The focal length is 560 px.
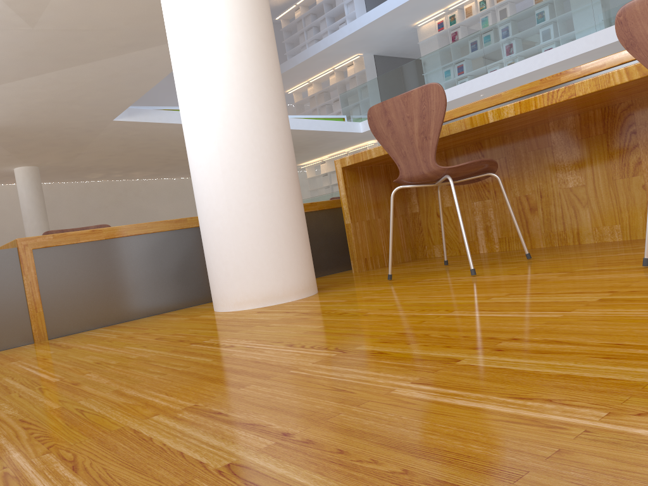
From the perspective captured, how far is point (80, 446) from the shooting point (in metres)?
0.78

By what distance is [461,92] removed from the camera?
31.7 feet

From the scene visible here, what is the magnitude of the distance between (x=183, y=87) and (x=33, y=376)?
1.20 m

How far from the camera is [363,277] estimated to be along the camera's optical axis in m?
2.61

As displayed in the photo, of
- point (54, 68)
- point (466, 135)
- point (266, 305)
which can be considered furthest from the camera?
point (54, 68)

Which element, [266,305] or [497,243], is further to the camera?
[497,243]

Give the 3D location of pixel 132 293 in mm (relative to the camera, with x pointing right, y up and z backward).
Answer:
(-829, -221, -2429)

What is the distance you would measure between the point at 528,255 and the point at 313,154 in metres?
11.8

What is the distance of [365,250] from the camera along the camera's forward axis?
9.72 feet

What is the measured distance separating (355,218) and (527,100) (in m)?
1.12

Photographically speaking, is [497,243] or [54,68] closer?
[497,243]

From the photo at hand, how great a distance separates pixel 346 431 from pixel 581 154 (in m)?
2.12

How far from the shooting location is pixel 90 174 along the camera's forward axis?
1232 centimetres

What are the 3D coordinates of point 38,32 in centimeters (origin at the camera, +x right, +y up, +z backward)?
(-276, 204, -544)

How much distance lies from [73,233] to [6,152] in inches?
331

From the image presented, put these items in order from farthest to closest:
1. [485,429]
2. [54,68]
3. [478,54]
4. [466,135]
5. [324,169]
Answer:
[324,169] > [478,54] > [54,68] > [466,135] > [485,429]

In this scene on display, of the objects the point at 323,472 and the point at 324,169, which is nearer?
the point at 323,472

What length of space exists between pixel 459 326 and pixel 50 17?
5387 millimetres

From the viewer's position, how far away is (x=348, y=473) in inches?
21.9

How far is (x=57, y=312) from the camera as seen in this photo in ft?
7.34

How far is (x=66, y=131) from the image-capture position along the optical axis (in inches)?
351

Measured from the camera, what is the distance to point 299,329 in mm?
1460

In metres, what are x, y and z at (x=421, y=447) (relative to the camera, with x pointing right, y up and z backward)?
(0.10, -0.21, -0.59)
